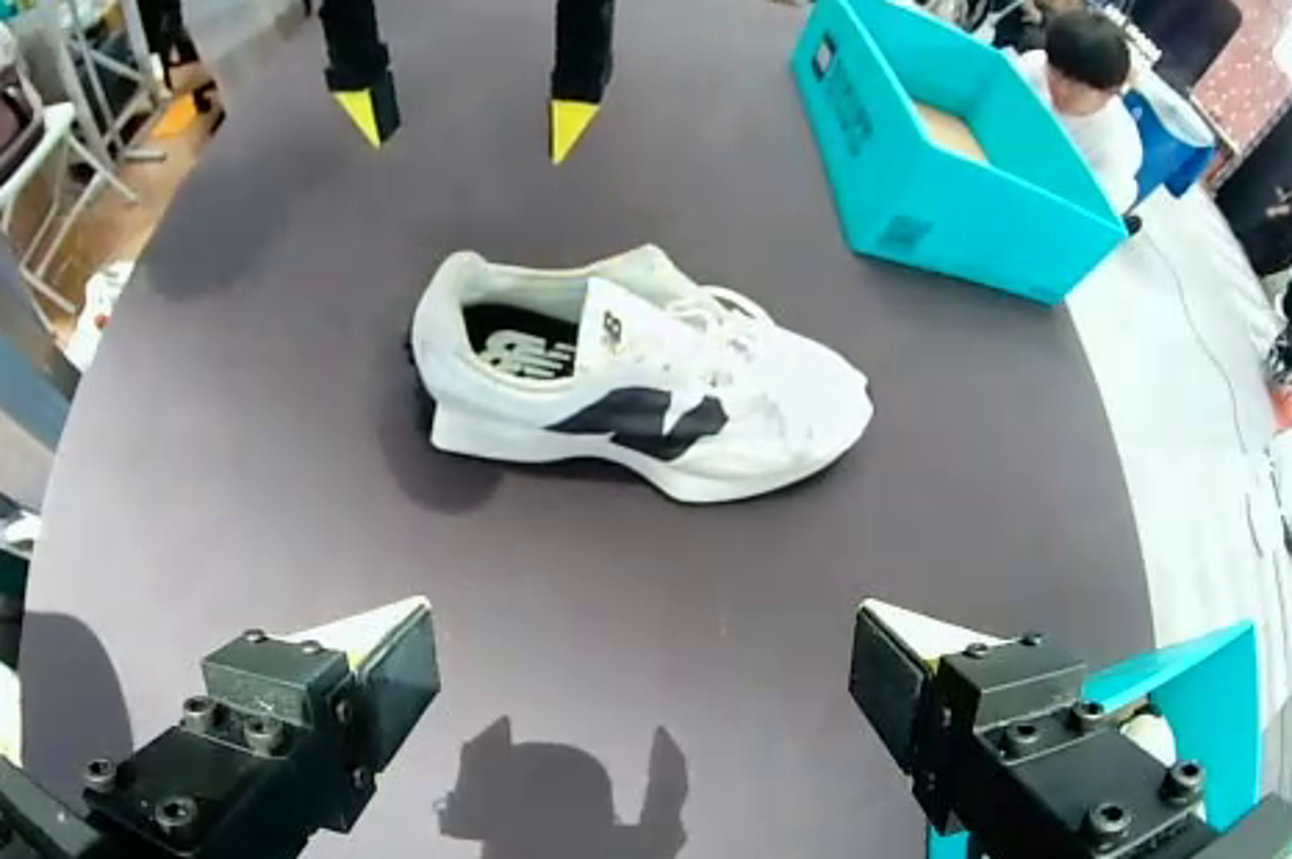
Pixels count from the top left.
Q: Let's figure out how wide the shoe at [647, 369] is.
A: 4.7 in
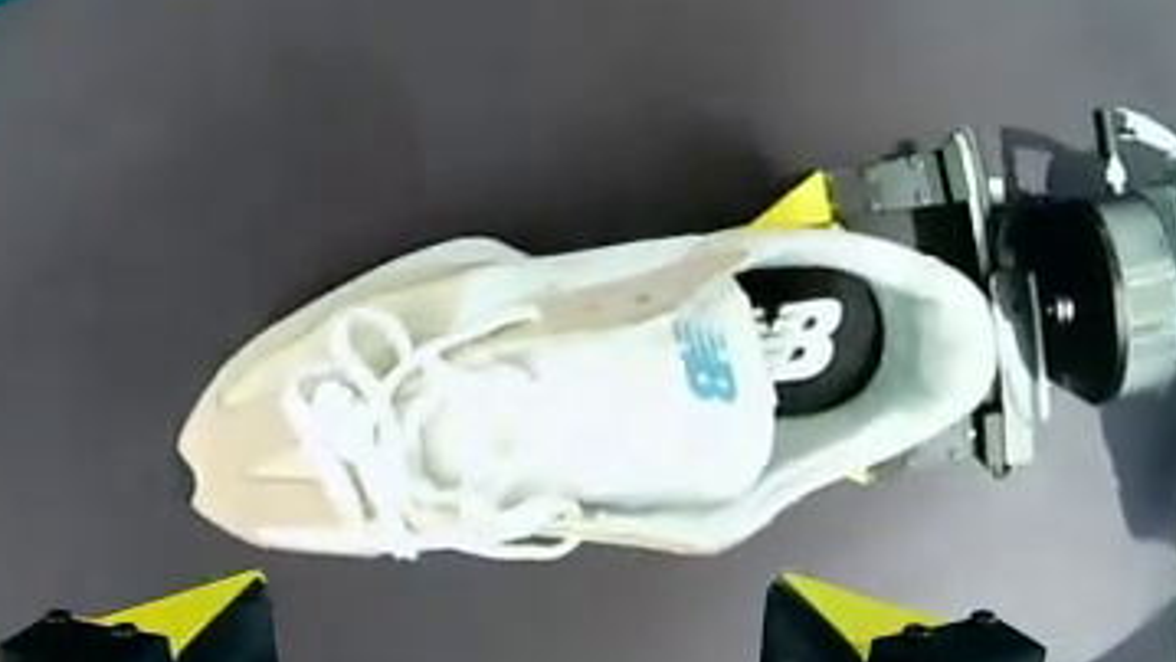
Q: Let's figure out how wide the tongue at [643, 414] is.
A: 2.0 in
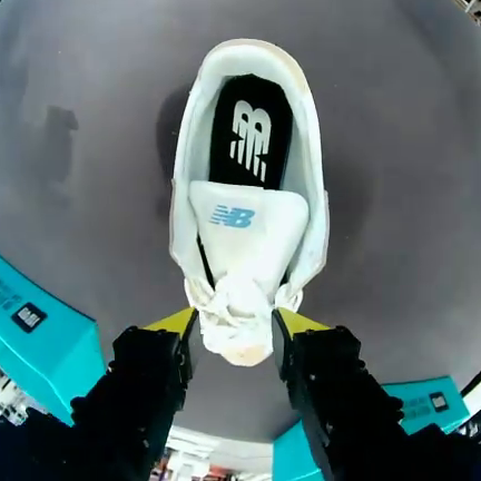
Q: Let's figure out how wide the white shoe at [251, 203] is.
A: 3.6 in
